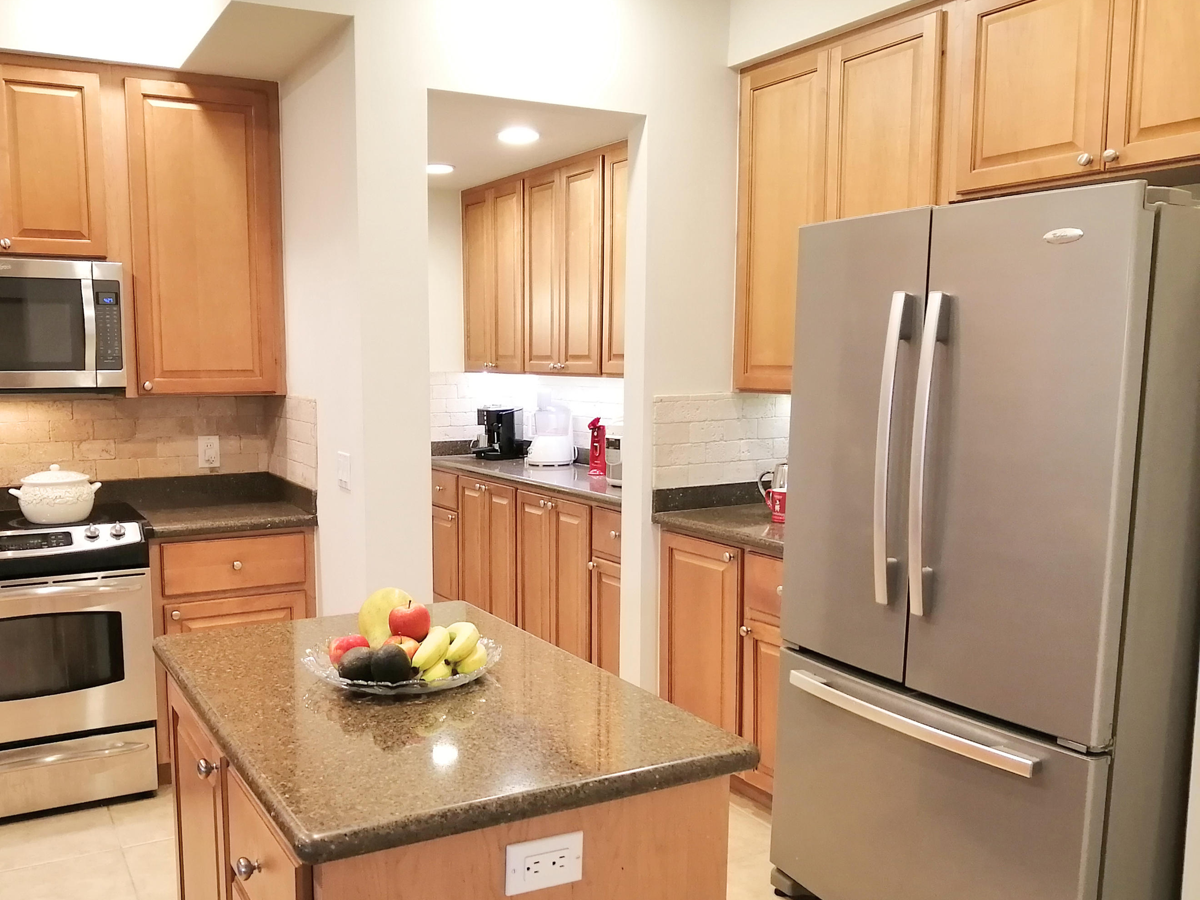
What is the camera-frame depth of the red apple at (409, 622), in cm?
182.0
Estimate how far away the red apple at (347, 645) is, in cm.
185.7
